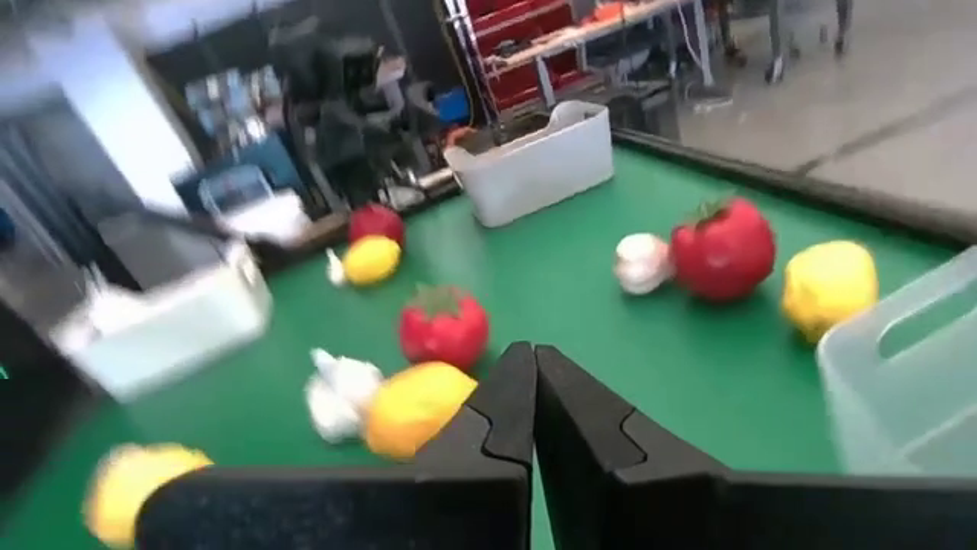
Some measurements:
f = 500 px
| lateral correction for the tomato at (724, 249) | right |
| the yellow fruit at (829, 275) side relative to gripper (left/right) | right |
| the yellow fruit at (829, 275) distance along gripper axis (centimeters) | 16 |
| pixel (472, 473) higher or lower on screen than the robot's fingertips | lower |
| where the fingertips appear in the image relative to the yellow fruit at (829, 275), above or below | below |
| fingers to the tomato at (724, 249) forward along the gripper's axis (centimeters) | 21 |
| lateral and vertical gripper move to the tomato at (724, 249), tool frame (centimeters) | right: 14, down: 4 |
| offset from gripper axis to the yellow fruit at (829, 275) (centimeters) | right: 18, down: 4 |
